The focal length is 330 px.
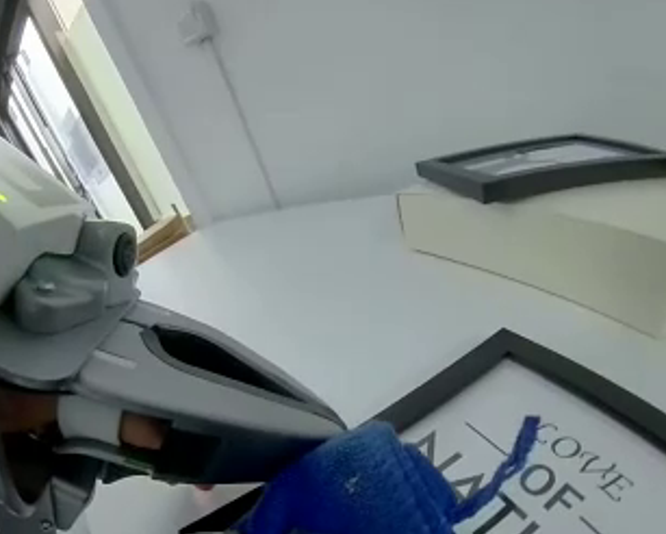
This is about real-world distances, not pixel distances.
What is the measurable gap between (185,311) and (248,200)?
580mm

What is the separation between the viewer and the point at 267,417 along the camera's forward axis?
0.330 feet

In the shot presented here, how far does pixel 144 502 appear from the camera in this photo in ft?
0.439

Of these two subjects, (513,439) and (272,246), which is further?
(272,246)

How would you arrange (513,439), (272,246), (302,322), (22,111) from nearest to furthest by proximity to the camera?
1. (513,439)
2. (302,322)
3. (272,246)
4. (22,111)

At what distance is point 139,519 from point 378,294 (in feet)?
0.800

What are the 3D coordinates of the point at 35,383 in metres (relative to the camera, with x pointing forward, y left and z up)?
(0.054, 0.070, -0.023)

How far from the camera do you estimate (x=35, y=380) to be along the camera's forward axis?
54mm

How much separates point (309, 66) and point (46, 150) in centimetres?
256.7

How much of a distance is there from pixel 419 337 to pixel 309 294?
0.138m

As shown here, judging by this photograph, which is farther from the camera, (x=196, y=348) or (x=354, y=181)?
(x=354, y=181)

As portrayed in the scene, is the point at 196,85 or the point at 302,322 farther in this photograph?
the point at 196,85

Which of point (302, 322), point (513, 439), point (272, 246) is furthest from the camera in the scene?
point (272, 246)

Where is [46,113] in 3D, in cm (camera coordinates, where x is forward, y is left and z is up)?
(185.2, 194.8, 127.8)

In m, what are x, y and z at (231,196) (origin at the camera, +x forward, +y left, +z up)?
(0.949, 0.287, 0.214)

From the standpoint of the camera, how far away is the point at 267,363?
13.7 cm

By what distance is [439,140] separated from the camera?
59.5cm

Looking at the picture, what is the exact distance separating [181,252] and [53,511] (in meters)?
0.769

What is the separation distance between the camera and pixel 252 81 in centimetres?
73.1

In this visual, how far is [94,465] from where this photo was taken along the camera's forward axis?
9.1 cm

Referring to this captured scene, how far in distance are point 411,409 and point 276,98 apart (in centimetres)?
74.1

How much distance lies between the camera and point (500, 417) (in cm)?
13.6

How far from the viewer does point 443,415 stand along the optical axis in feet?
0.475
